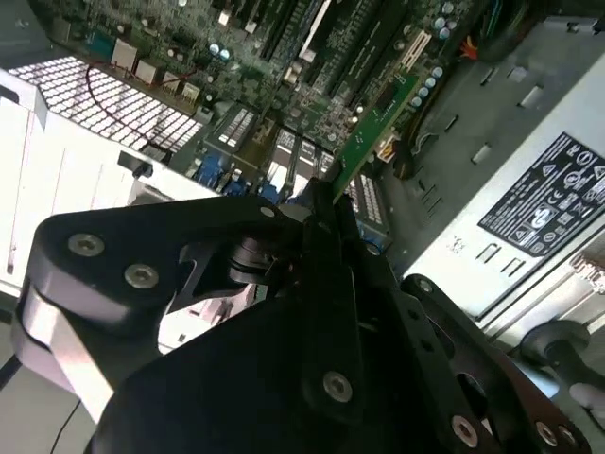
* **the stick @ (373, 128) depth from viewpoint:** 6.1 inches
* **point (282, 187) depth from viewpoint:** 10.1 inches
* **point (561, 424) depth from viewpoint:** 3.4 inches
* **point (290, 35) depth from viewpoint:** 12.0 inches
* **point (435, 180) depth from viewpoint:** 10.3 inches
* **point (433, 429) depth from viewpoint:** 2.5 inches
